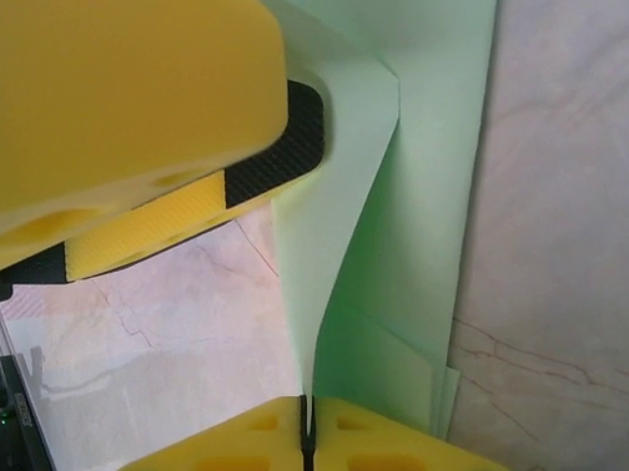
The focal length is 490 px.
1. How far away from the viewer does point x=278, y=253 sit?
4.5 in
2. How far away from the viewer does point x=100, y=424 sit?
9.2 in
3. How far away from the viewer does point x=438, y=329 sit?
3.2 in
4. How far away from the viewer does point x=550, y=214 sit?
2.6 in
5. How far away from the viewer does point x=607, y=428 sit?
2.4 in
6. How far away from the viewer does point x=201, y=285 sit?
5.7 in
